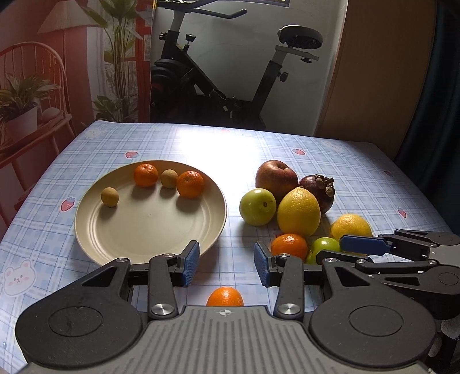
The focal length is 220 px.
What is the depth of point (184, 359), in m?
0.041
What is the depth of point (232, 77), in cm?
120.6
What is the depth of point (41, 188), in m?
0.279
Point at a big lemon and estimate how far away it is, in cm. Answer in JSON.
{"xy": [299, 211], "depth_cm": 24.2}
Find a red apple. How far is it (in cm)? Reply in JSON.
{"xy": [276, 177], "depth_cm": 28.0}
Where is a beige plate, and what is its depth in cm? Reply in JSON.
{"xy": [138, 230], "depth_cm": 24.7}
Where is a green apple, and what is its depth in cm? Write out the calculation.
Position in the image: (258, 206)
Edge pixels: (255, 188), (260, 225)
Apparent size = sqrt((260 - 255)**2 + (225 - 188)**2) = 37 px
Physical size ~ 4.6 cm
Distance = focal length * physical size / apparent size = 220 * 4.6 / 37 = 27.4 cm
